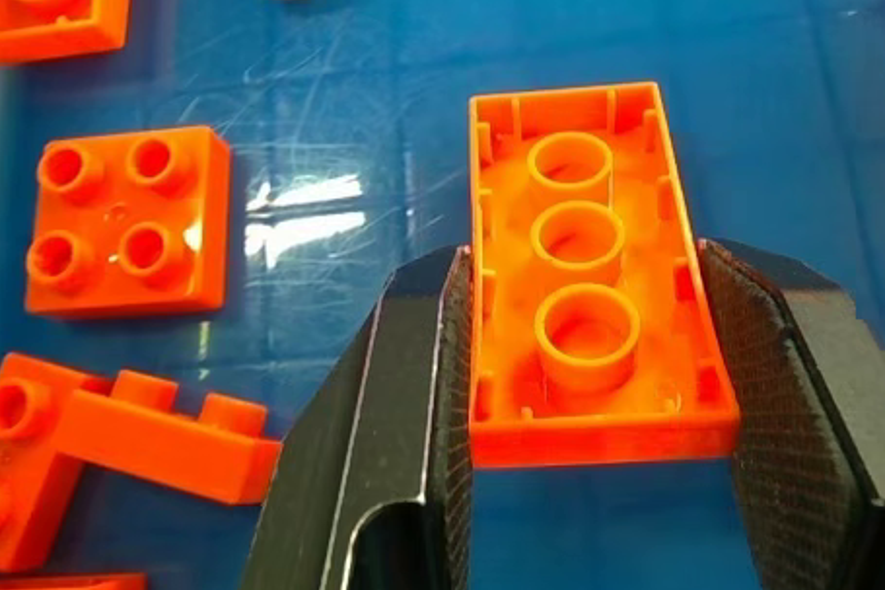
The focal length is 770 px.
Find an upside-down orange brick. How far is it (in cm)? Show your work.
Position in the image: (592, 275)
Endpoints: (472, 279), (700, 269)
Apparent size = sqrt((700 - 472)**2 + (279 - 269)**2) = 228 px
Actual size ~ 2.9 cm
Depth = focal length * actual size / apparent size = 770 * 2.9 / 228 = 9.8 cm
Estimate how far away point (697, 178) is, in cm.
13.2
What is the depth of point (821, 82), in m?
0.136
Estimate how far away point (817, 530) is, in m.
0.065
